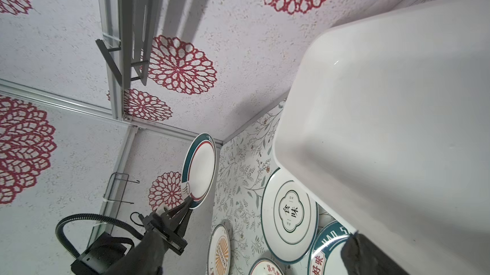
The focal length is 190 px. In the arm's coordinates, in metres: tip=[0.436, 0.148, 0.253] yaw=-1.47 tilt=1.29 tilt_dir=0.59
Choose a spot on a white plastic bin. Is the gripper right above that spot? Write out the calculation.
White plastic bin: pixel (415, 117)
Going straight down, the gripper lands at: (451, 257)
Error right in the image: about 0.026 m, ignoring height (the point only appears left of the landing spot because of the viewpoint)
Error up in the image: about 0.147 m
Image right, in the arm's axes = (cos(yaw), sin(yaw)) = (cos(-1.47), sin(-1.47)) = (0.101, -0.995)
Image up, in the arm's axes = (-sin(yaw), cos(yaw)) = (0.995, 0.101)
Move = error right * image right + error up * image up = 0.026 * (0.101, -0.995) + 0.147 * (0.995, 0.101) = (0.149, -0.011) m
New position = tip + move = (0.436, 0.148) + (0.149, -0.011) = (0.585, 0.137) m
Distance to move = sqrt(0.149^2 + (-0.011)^2) = 0.149 m
Lined up (within 0.02 m)? 0.149 >= 0.02, so no
